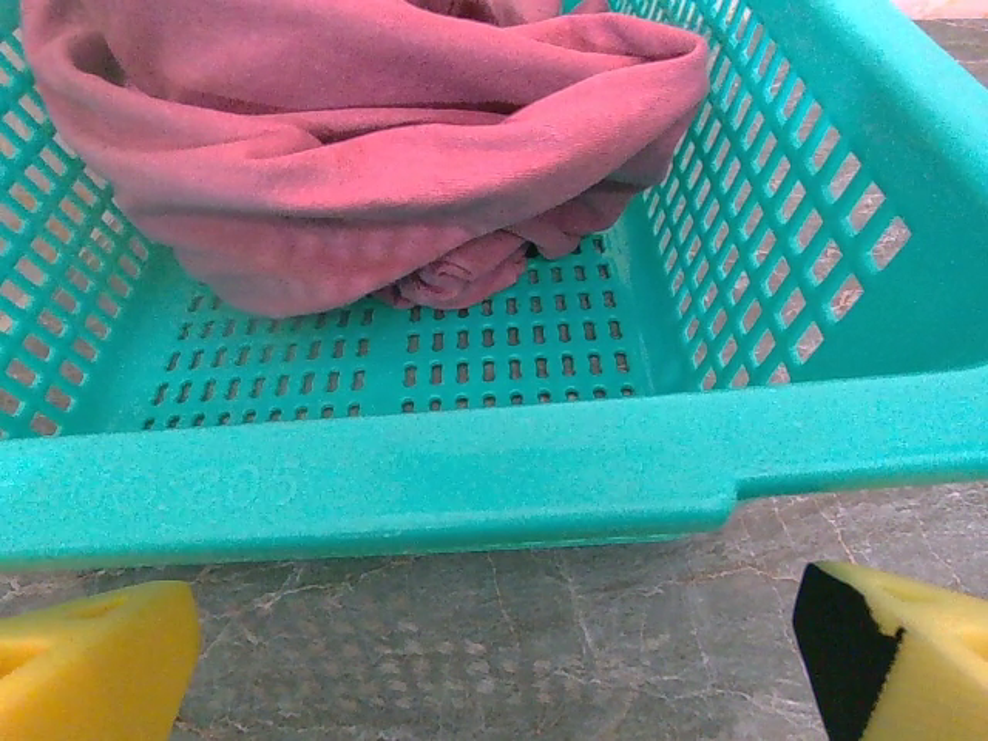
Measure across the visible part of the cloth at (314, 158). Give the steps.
Real span ~ 17.4 cm
Endpoints: (84, 158), (670, 158)
Span in the image = 670 - 84 = 586 px
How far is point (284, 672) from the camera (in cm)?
15.6
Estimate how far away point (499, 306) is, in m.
0.23
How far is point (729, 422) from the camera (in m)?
0.07
